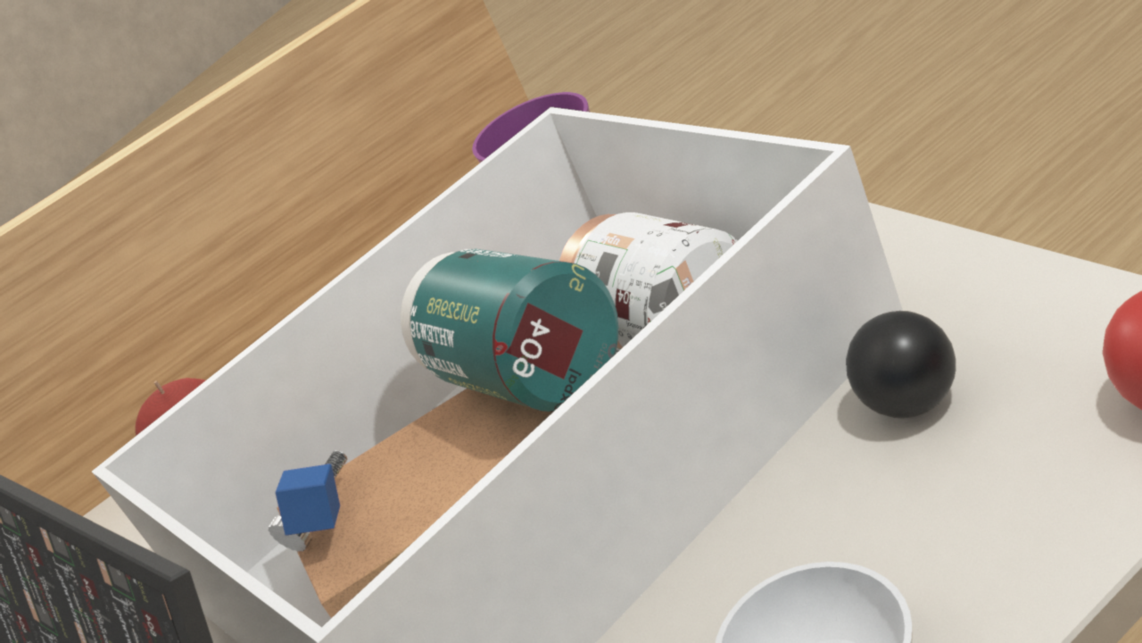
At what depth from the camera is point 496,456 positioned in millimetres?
764

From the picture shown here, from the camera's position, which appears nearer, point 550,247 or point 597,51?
point 550,247

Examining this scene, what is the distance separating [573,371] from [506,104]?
0.562 metres

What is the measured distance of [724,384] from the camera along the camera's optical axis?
28.01 inches

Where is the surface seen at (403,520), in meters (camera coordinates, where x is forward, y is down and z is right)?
(0.750, 0.109, -0.092)

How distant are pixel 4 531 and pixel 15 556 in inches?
0.49

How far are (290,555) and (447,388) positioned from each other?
0.153m

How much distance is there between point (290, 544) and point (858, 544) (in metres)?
0.311

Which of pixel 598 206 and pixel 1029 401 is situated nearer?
pixel 1029 401

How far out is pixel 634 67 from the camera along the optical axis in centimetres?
302.0

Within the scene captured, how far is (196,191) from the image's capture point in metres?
1.112

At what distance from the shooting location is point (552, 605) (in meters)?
0.664

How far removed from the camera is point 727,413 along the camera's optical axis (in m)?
0.717

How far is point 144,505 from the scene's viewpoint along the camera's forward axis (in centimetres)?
72.4

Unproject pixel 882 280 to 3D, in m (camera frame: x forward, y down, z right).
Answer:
(0.779, -0.023, 0.178)

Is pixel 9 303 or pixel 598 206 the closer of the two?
pixel 598 206

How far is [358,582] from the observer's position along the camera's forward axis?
72.5cm
